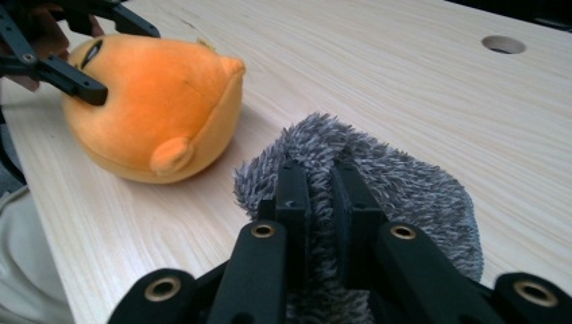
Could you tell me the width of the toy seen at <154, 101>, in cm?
13.3
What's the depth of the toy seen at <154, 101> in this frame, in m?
0.200
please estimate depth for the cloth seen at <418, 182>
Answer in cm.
11.6
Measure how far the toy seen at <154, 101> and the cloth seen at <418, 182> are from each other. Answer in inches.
6.8
